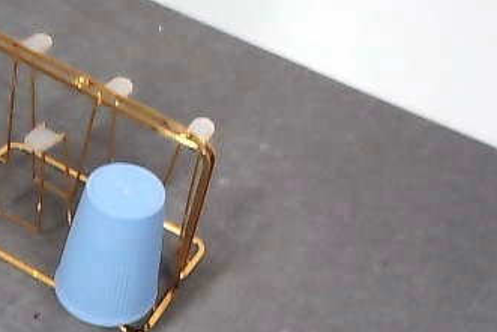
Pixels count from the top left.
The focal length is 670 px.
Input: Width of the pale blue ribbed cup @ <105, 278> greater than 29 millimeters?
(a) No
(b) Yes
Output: b
